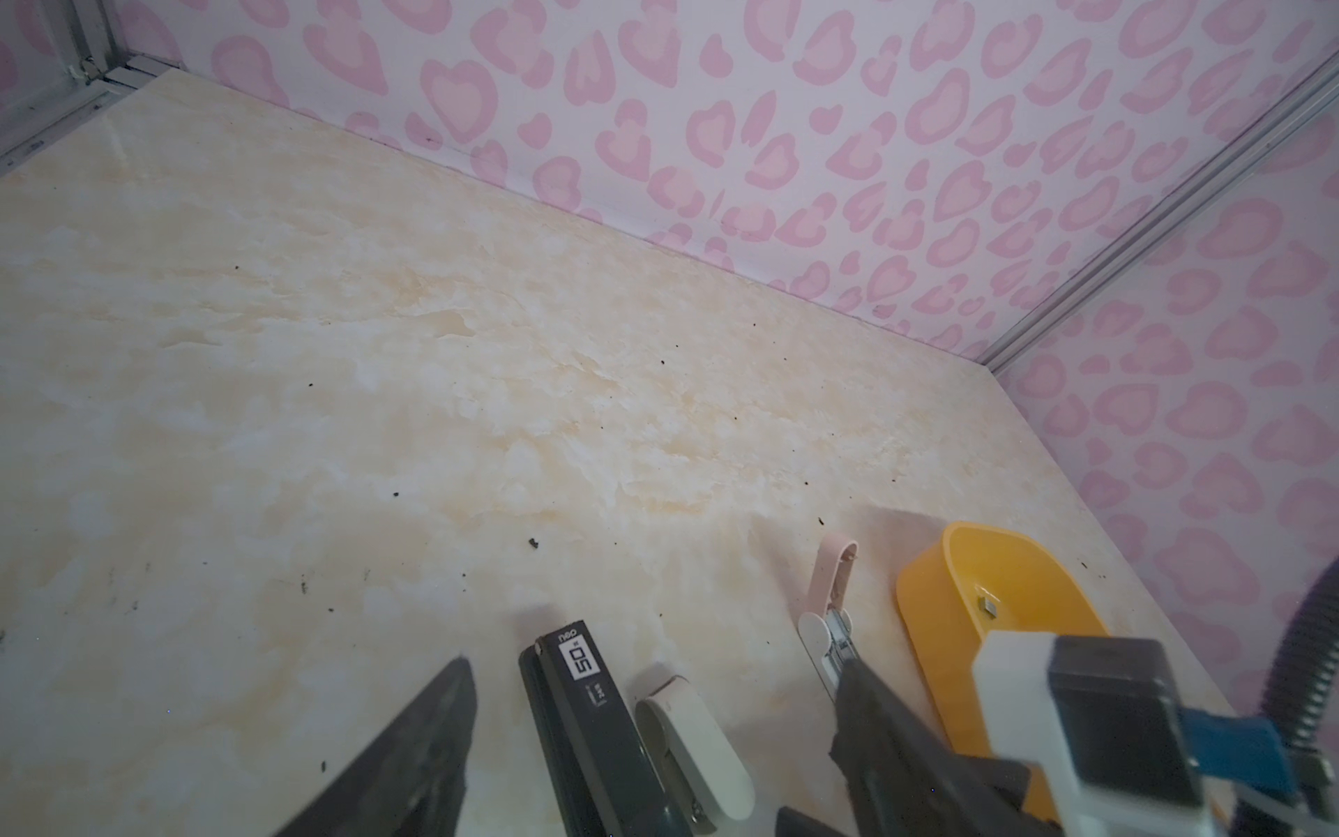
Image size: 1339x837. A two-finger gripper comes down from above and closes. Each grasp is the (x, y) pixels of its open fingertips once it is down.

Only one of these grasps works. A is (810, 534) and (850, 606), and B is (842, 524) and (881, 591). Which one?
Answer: A

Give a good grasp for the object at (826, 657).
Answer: [[780, 529], [869, 617]]

